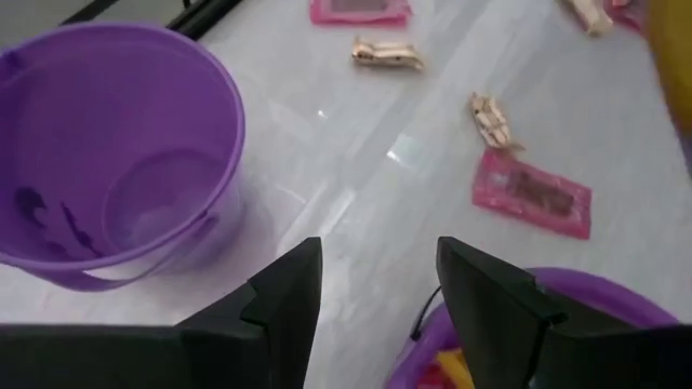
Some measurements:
Is it a move to the right to line the TCP up with the purple bucket @ (123, 119)?
(A) No
(B) Yes
A
Given the gripper's current pointing direction, how far ahead of the fingertips is the purple bucket @ (123, 119)?
(A) 1307mm
(B) 644mm
(C) 157mm
(D) 318mm
C
Estimate the camera's range to the pink packet @ (517, 190).
(A) 166mm
(B) 319mm
B
How far do the fingertips need to slide left or right to match up with the pink packet @ (517, 190)?
(A) 143mm to the left
(B) 143mm to the right
B
